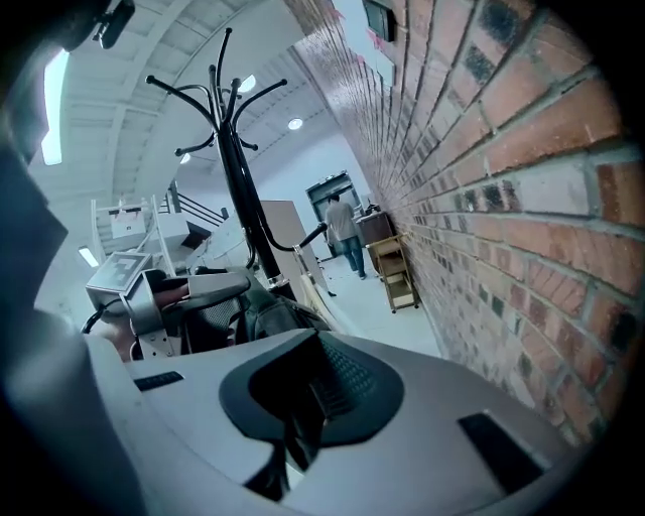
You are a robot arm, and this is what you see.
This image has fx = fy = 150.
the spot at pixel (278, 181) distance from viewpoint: 572 cm
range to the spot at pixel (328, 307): 26 cm
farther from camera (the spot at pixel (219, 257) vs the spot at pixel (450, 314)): the spot at pixel (219, 257)
